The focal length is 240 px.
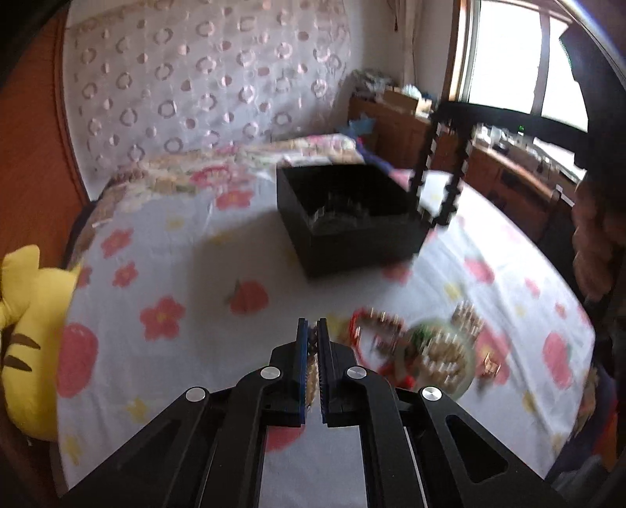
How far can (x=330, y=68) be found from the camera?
152.3 cm

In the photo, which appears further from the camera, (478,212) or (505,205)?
(505,205)

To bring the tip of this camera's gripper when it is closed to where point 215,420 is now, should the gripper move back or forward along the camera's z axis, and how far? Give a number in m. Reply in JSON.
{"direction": "back", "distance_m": 0.068}

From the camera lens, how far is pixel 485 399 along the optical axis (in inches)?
5.33

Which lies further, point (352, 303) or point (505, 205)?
point (505, 205)

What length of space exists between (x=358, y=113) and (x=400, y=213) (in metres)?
2.048

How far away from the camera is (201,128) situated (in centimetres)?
152.4

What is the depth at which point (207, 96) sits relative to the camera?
135.9 cm

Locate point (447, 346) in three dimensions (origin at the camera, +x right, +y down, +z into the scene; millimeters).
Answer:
(104, 62, 158)

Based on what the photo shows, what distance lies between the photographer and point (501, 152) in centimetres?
105.8

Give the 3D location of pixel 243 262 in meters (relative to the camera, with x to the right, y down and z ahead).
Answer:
(-0.065, -0.003, 0.221)

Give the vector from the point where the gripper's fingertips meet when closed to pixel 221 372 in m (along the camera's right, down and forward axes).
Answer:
(-0.063, 0.040, 0.017)

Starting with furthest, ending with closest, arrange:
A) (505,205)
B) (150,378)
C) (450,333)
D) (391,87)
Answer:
(391,87), (505,205), (450,333), (150,378)

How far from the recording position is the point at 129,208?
2.212 feet

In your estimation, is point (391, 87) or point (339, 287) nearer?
point (339, 287)

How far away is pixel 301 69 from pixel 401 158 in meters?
1.094

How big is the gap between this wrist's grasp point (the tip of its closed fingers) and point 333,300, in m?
0.071

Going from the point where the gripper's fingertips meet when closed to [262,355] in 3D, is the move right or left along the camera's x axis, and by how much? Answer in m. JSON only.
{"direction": "left", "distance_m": 0.035}

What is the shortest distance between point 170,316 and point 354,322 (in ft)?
0.494

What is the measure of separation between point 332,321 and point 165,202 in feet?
0.927

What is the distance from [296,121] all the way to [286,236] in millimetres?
1968

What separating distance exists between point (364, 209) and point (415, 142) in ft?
5.106

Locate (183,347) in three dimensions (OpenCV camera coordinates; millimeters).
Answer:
(-98, 62, 156)

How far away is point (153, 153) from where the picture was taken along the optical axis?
1.453 metres

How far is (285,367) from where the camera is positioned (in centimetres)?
8.4

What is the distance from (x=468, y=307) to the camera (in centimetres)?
19.8

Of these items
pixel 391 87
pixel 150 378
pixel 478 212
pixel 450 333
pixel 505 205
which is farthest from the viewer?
pixel 391 87
